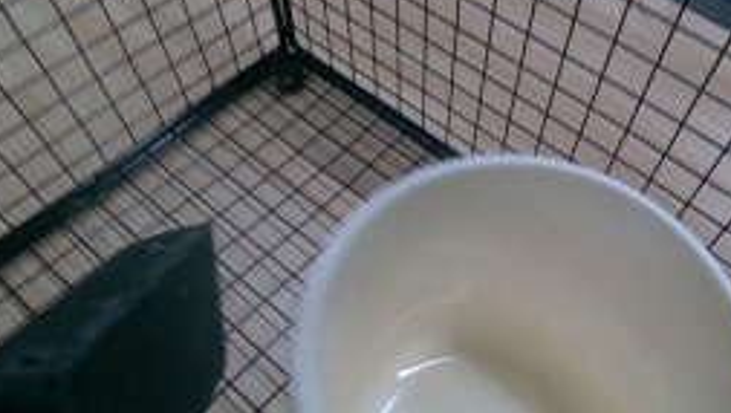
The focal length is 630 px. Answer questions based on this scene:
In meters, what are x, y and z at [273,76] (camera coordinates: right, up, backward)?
(-0.038, 0.055, -0.272)

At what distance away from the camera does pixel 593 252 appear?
12.6 cm

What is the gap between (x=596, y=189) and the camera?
0.386ft

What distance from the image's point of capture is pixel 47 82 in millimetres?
284

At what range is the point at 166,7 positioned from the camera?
0.31 metres

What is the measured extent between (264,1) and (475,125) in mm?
124

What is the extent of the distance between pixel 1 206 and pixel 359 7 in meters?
0.17

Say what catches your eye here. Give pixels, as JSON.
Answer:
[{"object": "cup", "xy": [535, 353]}]

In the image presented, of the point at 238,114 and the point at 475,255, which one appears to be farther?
the point at 238,114

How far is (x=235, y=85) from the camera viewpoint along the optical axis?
267 mm

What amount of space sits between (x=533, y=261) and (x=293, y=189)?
0.13 m

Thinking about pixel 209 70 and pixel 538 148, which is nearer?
pixel 538 148

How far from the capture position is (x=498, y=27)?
293 millimetres

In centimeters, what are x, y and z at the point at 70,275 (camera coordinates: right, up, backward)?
(-9.9, -2.4, -22.8)

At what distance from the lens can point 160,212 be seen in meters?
0.24

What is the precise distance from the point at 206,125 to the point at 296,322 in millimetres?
94

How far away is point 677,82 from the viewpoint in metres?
0.27

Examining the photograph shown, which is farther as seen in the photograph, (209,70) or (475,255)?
(209,70)
